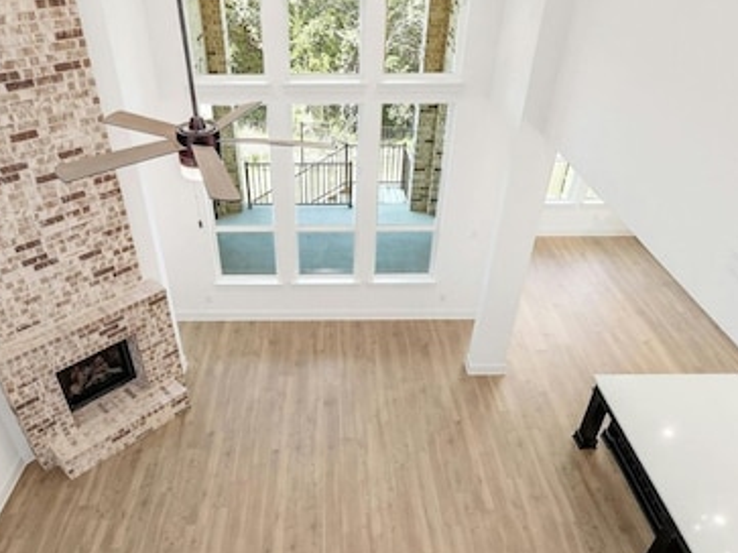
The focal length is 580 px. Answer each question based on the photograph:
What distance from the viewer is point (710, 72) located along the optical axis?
112 inches

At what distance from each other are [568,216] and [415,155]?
3364mm

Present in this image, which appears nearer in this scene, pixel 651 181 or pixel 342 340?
pixel 651 181

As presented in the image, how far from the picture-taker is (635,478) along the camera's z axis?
459 cm

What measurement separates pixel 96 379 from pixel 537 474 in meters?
4.05

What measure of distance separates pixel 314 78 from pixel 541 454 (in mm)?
4078

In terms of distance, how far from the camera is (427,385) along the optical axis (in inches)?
234

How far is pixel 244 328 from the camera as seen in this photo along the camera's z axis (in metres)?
6.68

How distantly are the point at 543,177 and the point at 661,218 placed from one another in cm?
201

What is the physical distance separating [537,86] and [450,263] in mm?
2397

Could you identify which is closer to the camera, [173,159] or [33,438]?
[33,438]

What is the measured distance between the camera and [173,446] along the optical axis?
5.05 metres

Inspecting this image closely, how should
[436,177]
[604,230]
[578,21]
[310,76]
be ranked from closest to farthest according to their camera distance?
[578,21], [310,76], [436,177], [604,230]

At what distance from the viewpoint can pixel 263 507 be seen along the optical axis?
180 inches

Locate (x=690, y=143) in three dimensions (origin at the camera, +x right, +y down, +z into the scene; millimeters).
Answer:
(1529, -622, 2963)

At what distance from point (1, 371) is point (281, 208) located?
3.10 metres

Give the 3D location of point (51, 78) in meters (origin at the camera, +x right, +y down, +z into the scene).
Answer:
(-2.20, -1.35, 3.96)

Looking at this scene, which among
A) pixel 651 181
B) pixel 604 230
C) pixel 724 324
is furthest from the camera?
pixel 604 230

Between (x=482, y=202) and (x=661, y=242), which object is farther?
(x=482, y=202)

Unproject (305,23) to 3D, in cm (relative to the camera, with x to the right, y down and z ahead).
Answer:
(-60, -229, 548)

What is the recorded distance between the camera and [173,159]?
5.69 meters

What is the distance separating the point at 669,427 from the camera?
447 centimetres

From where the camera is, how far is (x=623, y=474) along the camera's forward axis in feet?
16.1
